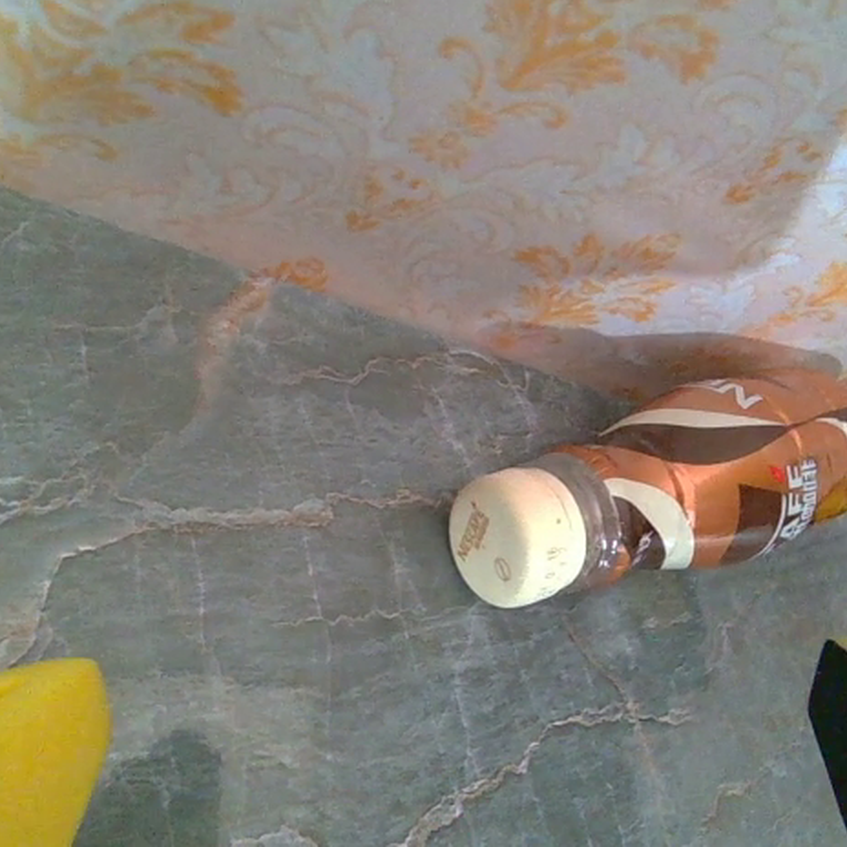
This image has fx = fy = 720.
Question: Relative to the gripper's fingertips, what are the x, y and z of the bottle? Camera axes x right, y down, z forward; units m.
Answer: [0.069, -0.016, 0.100]

